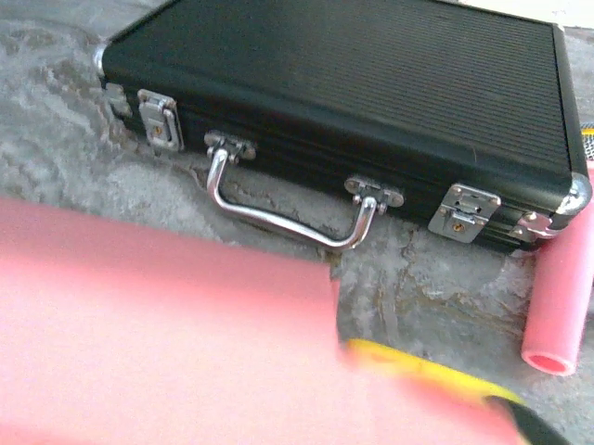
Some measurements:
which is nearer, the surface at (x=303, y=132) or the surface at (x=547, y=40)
The surface at (x=303, y=132)
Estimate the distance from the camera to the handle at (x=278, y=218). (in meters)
0.220 m
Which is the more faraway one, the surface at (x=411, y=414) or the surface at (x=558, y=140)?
The surface at (x=558, y=140)
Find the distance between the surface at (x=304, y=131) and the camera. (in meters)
0.204 m
